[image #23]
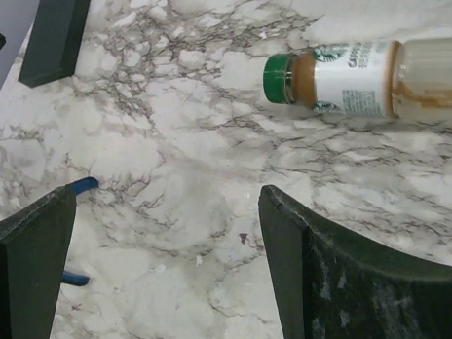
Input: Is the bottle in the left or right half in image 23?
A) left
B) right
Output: B) right
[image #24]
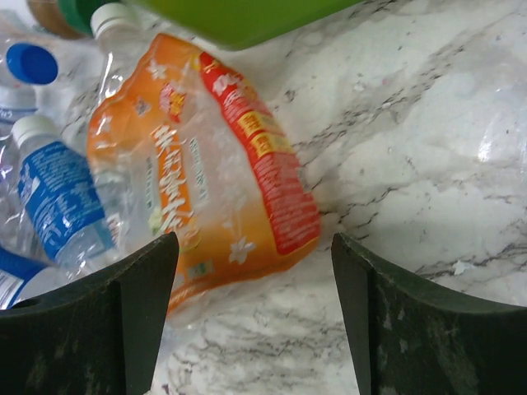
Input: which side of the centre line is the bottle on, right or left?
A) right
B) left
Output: B) left
